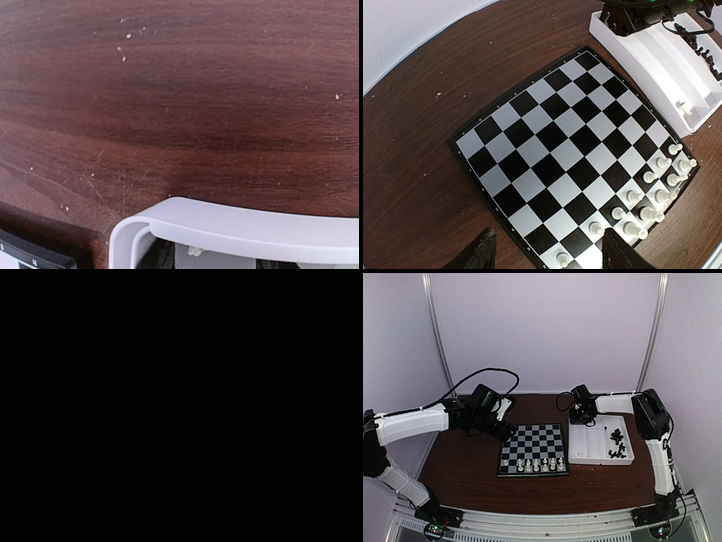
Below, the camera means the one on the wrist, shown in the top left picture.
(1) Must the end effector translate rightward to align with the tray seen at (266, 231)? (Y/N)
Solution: Y.
